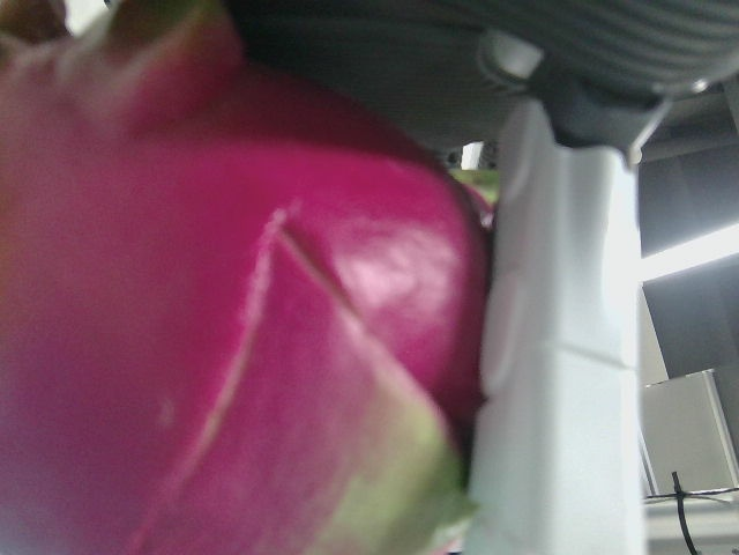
**Question:** Quick one: depth of the spot at (112, 489) (m)? Format: JSON
**Answer:** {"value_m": 0.071}

**Question:** What's the depth to the spot at (689, 27) (m)? Format: JSON
**Answer:** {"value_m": 0.060}

**Question:** What's the camera depth reading for the spot at (333, 147) (m)? Format: JSON
**Answer:** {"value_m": 0.073}

